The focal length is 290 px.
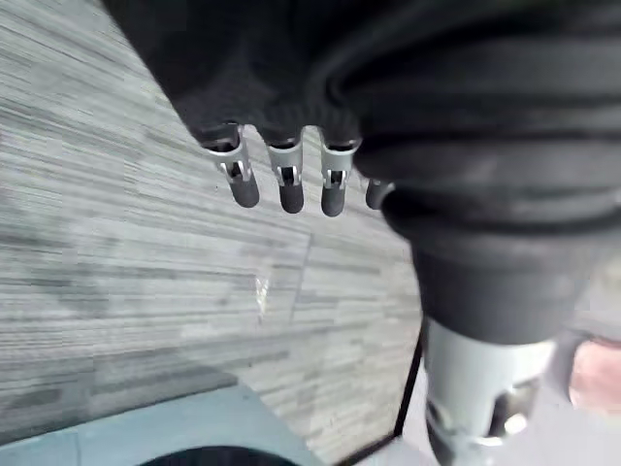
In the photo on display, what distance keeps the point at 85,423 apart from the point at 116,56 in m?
0.610

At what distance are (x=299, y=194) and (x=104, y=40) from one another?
0.463 meters

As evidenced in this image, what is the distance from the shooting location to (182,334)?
0.608m

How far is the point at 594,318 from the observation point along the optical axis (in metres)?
1.027

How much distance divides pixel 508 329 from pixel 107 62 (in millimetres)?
582

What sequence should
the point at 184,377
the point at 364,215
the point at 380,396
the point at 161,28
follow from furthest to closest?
the point at 380,396, the point at 364,215, the point at 184,377, the point at 161,28

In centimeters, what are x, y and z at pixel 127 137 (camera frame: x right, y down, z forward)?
(-30.4, -16.9, 46.7)

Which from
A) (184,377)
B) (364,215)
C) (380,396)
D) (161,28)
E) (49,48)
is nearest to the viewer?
(161,28)

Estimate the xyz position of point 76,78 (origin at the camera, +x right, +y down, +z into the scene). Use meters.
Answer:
(-0.341, -0.233, 0.410)

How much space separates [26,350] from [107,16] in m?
0.513

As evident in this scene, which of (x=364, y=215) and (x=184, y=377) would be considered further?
(x=364, y=215)

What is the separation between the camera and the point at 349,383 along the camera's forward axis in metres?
1.098

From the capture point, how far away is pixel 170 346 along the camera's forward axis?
0.595 m

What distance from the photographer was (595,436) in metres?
0.996

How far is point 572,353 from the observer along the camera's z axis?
3.498 ft

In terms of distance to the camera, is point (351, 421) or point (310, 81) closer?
point (310, 81)

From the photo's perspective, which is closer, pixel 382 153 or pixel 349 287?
pixel 382 153

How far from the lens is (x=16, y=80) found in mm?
372

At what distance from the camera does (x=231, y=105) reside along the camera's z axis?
0.066m

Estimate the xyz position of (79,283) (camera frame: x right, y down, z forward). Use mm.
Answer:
(-384, 66, 471)

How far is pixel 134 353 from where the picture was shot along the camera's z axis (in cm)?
55.3

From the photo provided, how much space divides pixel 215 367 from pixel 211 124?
71.5 centimetres

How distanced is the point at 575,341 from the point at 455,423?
1378 millimetres
